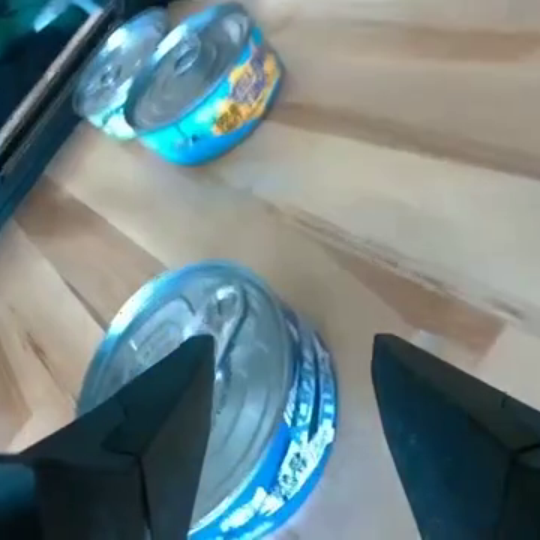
If the arm reached for the image centre instead of the silver-topped tin at x=110, y=69, which way would it be off from the silver-topped tin at x=110, y=69, right or left?
Answer: Right.
Would taping a card over the right half of the image leave the silver-topped tin at x=110, y=69 mostly uncovered?
Answer: Yes.
